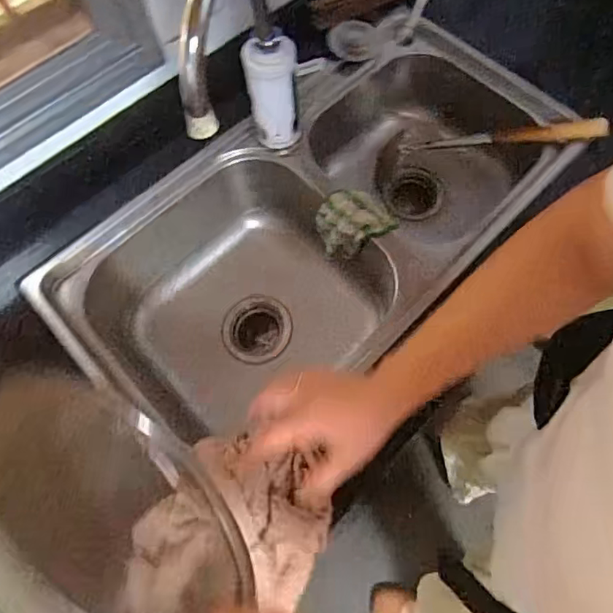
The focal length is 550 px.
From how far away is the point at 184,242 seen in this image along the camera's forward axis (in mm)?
929

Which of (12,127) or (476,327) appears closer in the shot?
(476,327)

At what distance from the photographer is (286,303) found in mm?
922

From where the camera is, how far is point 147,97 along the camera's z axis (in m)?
0.768

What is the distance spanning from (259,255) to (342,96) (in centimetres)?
29.8

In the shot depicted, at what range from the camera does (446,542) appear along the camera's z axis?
4.319ft

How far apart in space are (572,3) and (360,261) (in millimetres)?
590

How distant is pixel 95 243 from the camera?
77.5 cm

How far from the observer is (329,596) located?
1291mm

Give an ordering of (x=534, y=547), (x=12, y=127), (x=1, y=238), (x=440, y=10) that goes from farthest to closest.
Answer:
(x=440, y=10)
(x=1, y=238)
(x=12, y=127)
(x=534, y=547)

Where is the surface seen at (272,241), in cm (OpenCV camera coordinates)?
(-5.6, -11.2, 92.2)

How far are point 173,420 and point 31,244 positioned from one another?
320mm

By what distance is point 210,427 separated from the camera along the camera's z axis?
0.852 meters

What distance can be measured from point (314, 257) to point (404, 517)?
71.5 centimetres

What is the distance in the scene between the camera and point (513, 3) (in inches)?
35.03

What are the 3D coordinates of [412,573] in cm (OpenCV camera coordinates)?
(23.4, 56.1, 130.3)

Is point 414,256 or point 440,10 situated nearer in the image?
point 414,256

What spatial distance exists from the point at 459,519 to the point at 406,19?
107.1cm

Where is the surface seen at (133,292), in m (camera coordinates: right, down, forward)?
(-0.277, -0.029, 0.921)

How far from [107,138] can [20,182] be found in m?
0.126

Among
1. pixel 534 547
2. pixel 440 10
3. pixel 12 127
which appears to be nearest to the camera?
pixel 534 547

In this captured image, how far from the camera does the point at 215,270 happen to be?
0.916m

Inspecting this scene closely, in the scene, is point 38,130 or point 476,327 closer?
point 476,327
